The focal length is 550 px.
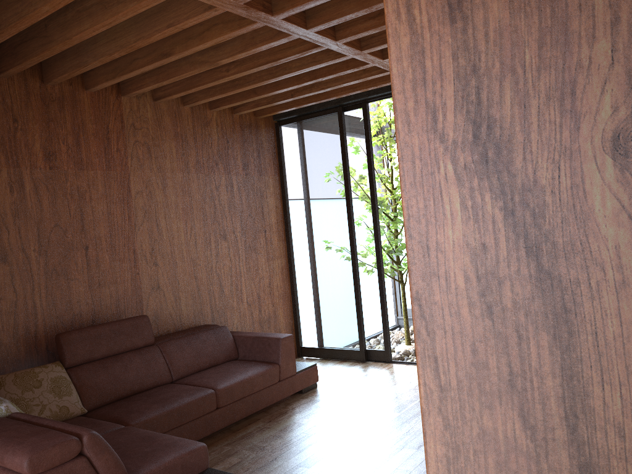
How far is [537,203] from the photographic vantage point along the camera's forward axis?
10.3 inches

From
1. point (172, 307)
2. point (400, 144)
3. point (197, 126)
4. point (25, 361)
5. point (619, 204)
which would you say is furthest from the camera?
point (197, 126)

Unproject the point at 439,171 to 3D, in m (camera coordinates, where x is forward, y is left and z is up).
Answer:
(0.29, -0.06, 0.04)

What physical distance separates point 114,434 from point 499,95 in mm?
2859

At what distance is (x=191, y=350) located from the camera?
3.82 metres

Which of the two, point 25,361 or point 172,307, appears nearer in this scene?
point 25,361

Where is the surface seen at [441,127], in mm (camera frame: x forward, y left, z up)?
(287, -61, 59)

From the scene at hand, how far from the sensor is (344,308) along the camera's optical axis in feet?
16.3

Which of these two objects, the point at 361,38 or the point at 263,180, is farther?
the point at 263,180

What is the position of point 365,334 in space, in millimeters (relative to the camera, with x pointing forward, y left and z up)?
(4911, -360, -844)

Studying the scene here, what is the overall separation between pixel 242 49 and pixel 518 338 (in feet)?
10.5

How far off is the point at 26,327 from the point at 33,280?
28 centimetres

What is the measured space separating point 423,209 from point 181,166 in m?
4.19

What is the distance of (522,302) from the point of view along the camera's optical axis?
269mm

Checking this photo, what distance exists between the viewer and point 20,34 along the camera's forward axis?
302 centimetres

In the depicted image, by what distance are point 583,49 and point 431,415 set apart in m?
0.20

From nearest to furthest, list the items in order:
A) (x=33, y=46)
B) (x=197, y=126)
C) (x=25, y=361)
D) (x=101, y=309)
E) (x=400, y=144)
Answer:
(x=400, y=144) → (x=33, y=46) → (x=25, y=361) → (x=101, y=309) → (x=197, y=126)

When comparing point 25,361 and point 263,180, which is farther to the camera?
point 263,180

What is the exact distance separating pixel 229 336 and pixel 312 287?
1208 mm

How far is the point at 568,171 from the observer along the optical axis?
0.83 ft

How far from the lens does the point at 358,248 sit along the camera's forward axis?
4.89 metres

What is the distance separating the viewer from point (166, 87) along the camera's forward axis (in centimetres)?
403

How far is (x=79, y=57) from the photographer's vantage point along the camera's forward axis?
319cm
